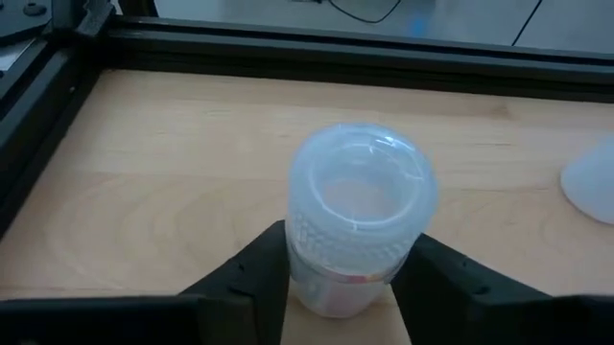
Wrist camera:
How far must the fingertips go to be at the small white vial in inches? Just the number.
1.5
